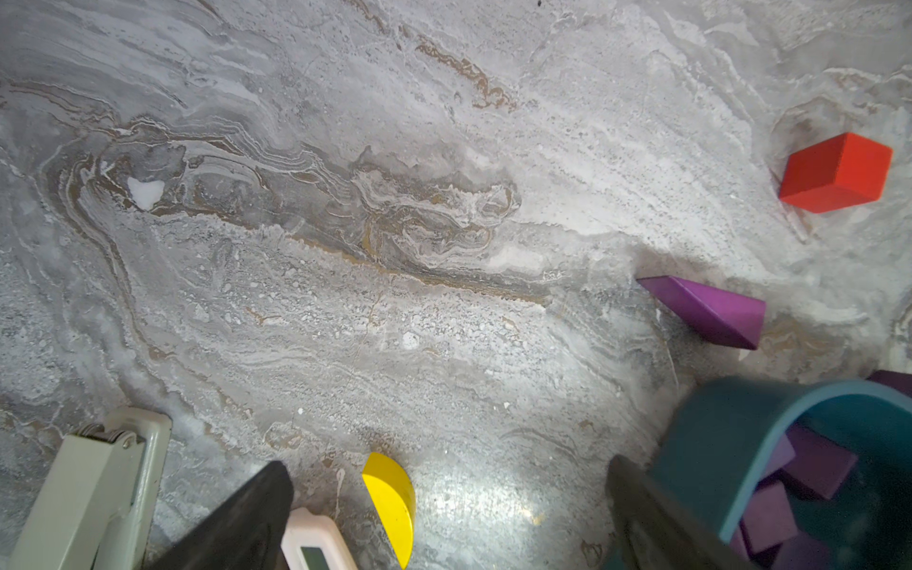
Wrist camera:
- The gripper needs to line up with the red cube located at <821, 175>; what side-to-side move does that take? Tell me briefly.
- 8.5 in right, roughly.
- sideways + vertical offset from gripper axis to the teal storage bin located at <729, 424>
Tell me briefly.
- Shift 5.4 in right and 1.4 in down.
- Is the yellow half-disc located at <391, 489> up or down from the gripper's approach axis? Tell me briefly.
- Move the gripper down.
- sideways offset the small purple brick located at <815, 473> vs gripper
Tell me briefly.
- Maybe 8.0 in right.
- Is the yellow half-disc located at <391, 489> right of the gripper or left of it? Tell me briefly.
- left
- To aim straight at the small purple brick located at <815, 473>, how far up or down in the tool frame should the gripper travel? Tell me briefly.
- Estimate: 3.0 in down.
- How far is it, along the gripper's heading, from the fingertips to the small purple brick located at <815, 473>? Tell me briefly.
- 2.1 in from the fingertips.
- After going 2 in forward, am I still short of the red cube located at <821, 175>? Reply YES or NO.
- YES
